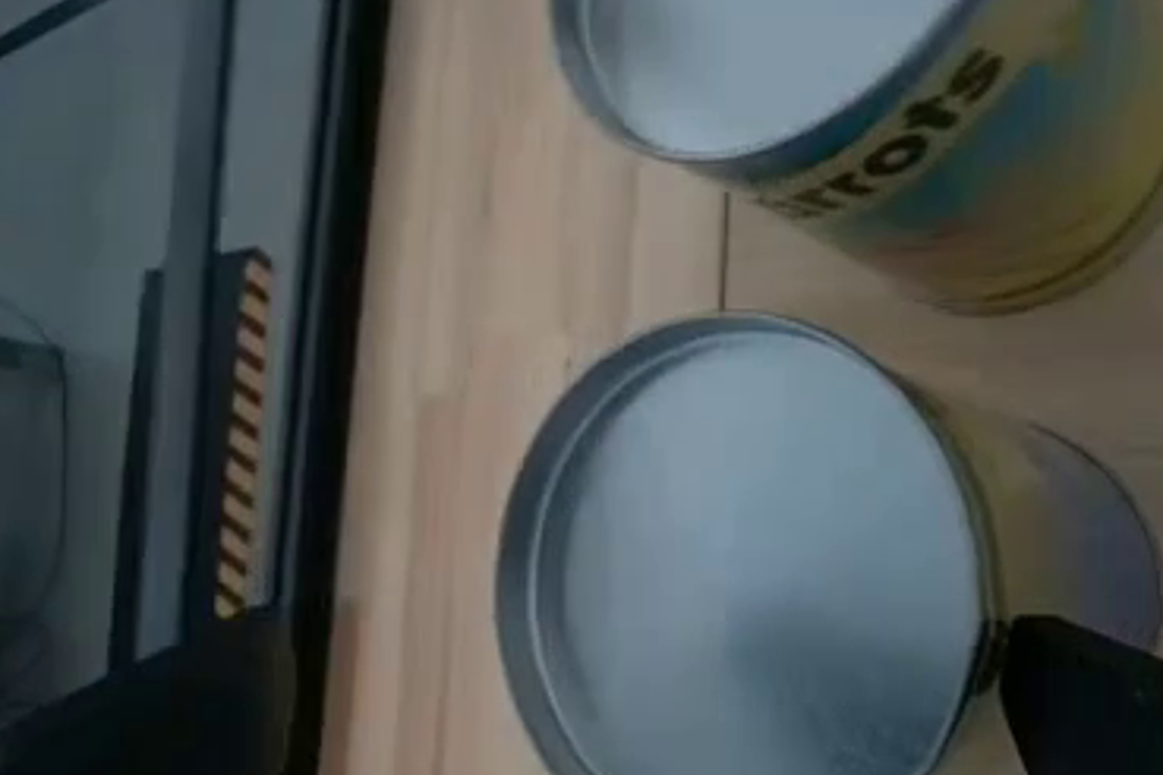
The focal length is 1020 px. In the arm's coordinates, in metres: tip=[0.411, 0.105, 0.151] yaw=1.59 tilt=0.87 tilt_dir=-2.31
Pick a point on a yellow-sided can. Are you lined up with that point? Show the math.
Yellow-sided can: pixel (890, 74)
Where the gripper would land if lowered straight down: (779, 674)
Offset right in the picture: about 0.023 m
Offset up in the picture: about 0.069 m
Picture right, in the arm's axes = (cos(yaw), sin(yaw)) = (cos(1.59), sin(1.59)) = (-0.019, 1.000)
Picture up, in the arm's axes = (-sin(yaw), cos(yaw)) = (-1.000, -0.019)
Move = offset right * picture right + offset up * picture up = 0.023 * (-0.019, 1.000) + 0.069 * (-1.000, -0.019) = (-0.069, 0.022) m
Target = tip + move = (0.411, 0.105) + (-0.069, 0.022) = (0.342, 0.127) m
Length of the move = sqrt((-0.069)^2 + 0.022^2) = 0.072 m
Lined up (within 0.02 m)? 0.072 >= 0.02, so no
